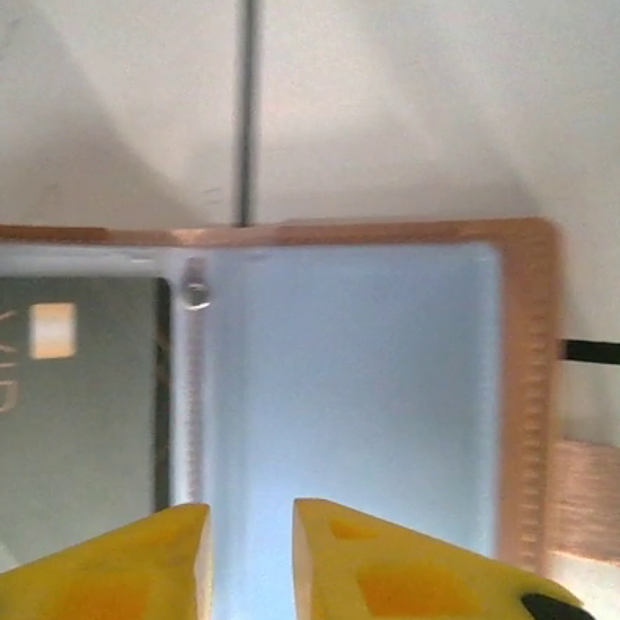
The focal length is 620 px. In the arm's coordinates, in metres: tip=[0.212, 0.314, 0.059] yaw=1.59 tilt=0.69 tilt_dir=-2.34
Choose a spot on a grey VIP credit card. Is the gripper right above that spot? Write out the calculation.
Grey VIP credit card: pixel (35, 397)
Going straight down, the gripper lands at: (349, 472)
Gap right in the picture ≈ -0.057 m
Gap up in the picture ≈ 0.017 m
Picture right, in the arm's axes = (cos(yaw), sin(yaw)) = (cos(1.59), sin(1.59)) = (-0.019, 1.000)
Picture up, in the arm's axes = (-sin(yaw), cos(yaw)) = (-1.000, -0.019)
Move = gap right * picture right + gap up * picture up = -0.057 * (-0.019, 1.000) + 0.017 * (-1.000, -0.019) = (-0.016, -0.057) m
New position = tip + move = (0.212, 0.314) + (-0.016, -0.057) = (0.196, 0.257) m
Distance to move = sqrt((-0.016)^2 + (-0.057)^2) = 0.059 m
Lined up (within 0.02 m)? 0.059 >= 0.02, so no
